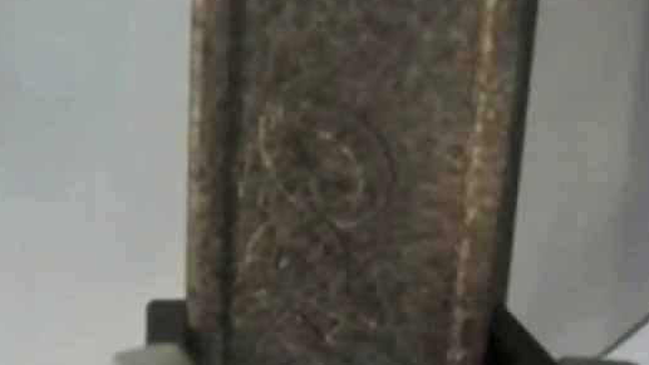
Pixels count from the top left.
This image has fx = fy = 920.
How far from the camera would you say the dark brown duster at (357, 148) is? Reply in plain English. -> The estimated depth of the dark brown duster at (357, 148) from the camera is 149 mm.
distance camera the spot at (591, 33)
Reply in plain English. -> From the viewpoint of this photo, the spot at (591, 33) is 598 mm away.
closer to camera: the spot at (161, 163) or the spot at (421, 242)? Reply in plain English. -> Of the spot at (161, 163) and the spot at (421, 242), the camera is closer to the spot at (421, 242).
